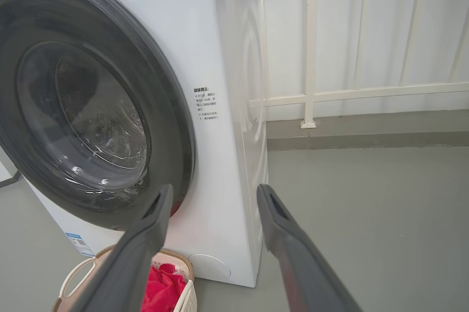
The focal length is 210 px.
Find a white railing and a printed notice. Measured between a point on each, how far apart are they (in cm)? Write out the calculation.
White railing: pixel (313, 96), depth ≈ 107.9 cm
Printed notice: pixel (205, 95), depth ≈ 29.6 cm
Difference across the image ≈ 60.8 cm
Depth difference = 107.9 − 29.6 = 78.3 cm
Total distance = √(difference across the image² + depth difference²) = √(60.8² + 78.3²) = 99.1 cm
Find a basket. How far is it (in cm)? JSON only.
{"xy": [166, 257], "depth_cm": 52.2}
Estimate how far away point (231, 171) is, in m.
0.349
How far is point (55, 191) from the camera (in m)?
0.504
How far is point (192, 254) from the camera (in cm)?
51.2
